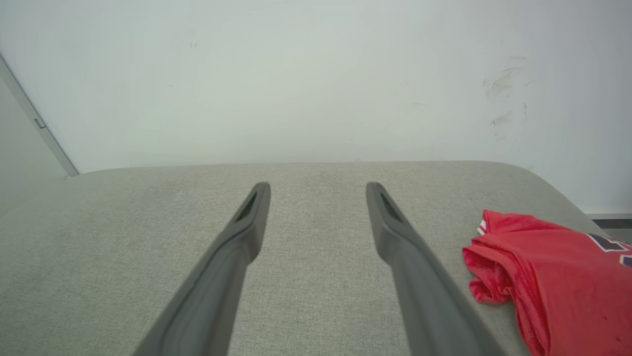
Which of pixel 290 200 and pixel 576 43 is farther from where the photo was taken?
pixel 576 43

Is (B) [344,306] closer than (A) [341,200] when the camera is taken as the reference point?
Yes

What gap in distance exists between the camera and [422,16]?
19.83 inches

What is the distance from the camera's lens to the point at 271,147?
71.6cm

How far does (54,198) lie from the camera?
50.6 cm

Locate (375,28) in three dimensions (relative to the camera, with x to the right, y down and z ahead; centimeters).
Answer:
(13.4, -32.5, 52.8)

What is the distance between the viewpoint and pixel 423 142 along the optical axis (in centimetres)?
64.9

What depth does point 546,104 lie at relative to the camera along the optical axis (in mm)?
557

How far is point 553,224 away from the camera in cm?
27.0

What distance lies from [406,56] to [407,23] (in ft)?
0.216

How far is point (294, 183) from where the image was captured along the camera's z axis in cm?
44.4

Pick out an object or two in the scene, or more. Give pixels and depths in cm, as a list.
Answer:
- garment (552,267): 20.7 cm

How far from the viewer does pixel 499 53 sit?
1.699ft

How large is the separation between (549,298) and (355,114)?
1.718ft

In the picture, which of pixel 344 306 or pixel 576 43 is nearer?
pixel 344 306

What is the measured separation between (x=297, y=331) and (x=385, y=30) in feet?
1.917

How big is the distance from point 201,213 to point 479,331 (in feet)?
1.315

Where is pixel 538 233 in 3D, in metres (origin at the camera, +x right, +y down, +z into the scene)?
(0.250, 0.065, 0.258)
